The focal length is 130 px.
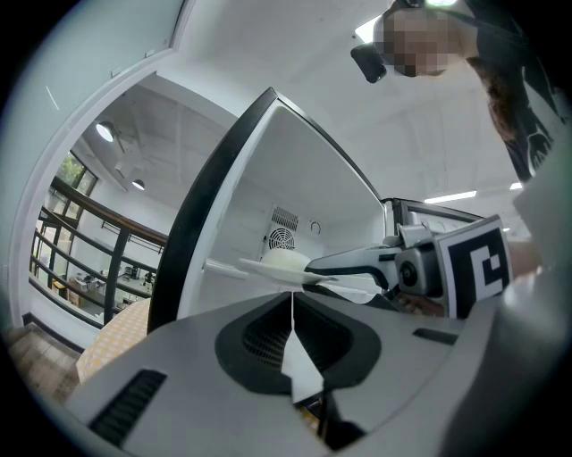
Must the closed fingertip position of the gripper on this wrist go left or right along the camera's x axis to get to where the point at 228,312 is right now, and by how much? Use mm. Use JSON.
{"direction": "left", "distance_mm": 45}

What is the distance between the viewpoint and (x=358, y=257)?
0.129m

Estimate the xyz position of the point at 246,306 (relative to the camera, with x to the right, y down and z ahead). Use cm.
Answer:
(-2.8, 5.3, 8.2)

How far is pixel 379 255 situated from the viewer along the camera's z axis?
121 mm

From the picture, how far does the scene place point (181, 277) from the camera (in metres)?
0.079

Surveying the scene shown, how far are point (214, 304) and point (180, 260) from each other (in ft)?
0.779

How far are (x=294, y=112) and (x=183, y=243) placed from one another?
226 millimetres

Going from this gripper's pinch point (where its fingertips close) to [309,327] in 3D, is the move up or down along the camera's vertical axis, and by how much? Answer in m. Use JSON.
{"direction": "down", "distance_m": 0.018}

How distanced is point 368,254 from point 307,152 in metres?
0.207

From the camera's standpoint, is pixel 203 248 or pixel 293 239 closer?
pixel 203 248

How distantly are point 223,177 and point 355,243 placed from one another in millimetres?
377

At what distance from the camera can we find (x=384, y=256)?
0.387 ft

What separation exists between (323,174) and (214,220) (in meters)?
0.250

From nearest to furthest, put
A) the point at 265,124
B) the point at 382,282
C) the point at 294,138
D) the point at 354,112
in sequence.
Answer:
the point at 382,282
the point at 265,124
the point at 294,138
the point at 354,112

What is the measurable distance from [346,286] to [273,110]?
0.420 meters

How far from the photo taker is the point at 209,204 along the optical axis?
0.096 meters

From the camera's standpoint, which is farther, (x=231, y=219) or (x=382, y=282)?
(x=231, y=219)

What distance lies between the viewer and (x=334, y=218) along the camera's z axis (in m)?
0.441

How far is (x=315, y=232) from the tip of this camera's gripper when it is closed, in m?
0.354

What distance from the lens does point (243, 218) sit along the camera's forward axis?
31.9 centimetres

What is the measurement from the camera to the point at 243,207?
32.2cm

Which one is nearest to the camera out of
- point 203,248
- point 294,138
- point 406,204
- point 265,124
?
point 203,248

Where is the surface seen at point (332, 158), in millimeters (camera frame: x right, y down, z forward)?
(84, -134, 235)

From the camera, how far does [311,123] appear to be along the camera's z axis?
0.187m

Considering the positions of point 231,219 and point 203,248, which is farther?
point 231,219

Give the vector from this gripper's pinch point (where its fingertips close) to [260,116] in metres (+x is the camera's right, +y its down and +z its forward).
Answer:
(-0.041, -0.189, 0.024)

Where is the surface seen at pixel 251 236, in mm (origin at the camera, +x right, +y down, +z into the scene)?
(-90, 19, 325)
